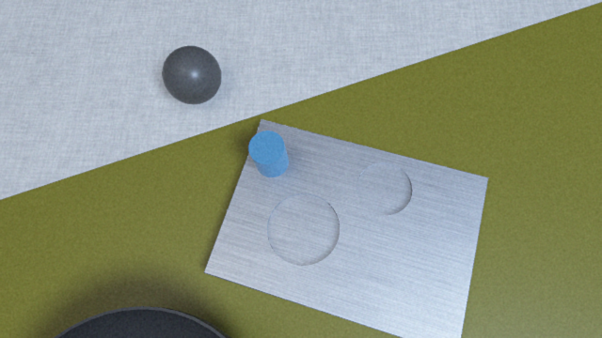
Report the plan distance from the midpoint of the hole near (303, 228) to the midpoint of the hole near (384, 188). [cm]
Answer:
6.1 centimeters.
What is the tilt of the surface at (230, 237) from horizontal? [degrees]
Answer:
0 degrees.
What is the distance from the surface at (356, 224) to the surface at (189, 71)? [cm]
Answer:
15.5 centimeters.
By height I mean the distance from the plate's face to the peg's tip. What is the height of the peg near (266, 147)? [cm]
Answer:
2.8 centimeters.
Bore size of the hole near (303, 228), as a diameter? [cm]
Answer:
4.8 centimeters.
